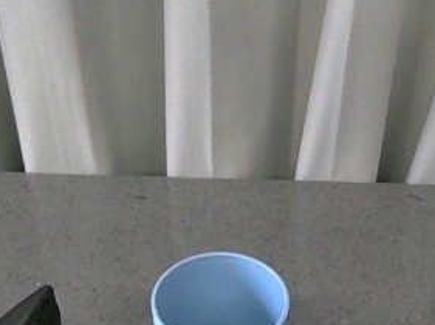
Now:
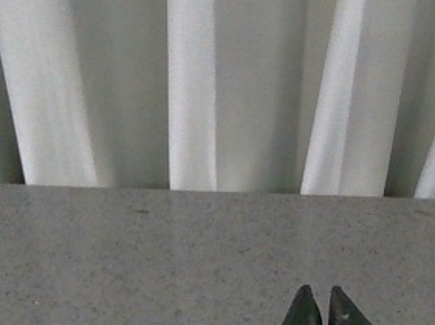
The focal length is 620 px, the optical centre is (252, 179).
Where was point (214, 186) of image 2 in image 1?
[210, 172]
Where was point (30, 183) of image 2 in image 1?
[29, 171]
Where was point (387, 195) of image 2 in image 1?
[380, 180]
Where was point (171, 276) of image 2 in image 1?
[168, 258]
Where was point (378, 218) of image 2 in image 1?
[371, 203]
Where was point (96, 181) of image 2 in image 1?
[95, 168]
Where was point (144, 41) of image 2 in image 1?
[141, 30]
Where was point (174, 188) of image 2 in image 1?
[171, 174]
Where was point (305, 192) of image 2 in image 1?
[300, 178]
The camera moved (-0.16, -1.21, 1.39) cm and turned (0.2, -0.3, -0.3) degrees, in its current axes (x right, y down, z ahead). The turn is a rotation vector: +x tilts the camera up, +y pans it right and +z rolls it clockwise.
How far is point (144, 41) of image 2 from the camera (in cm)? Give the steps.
Same point in image 1: (141, 30)
Lens distortion: small
Corrected for the turn = (141, 30) rotated by (-0.2, 0.3, 0.3) degrees = (145, 32)
Parallax in y = 32 - 41 = -9 px, too small to triangulate
Estimated depth ~ 57.6 cm
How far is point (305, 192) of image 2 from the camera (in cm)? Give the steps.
Same point in image 1: (300, 178)
Lens distortion: small
Corrected for the turn = (300, 178) rotated by (-0.2, 0.3, 0.3) degrees = (303, 180)
Parallax in y = 180 - 192 = -12 px
Pixels from centre = 180 - 179 = 1 px
Depth = (focal length * move down - pixels from centre * move ahead) / parallax = (620 * (-1.21) - 1 * 1.39) / (-12) = (-750.2 - 1.39) / (-12) = -751.59 / (-12) = 62.6 cm
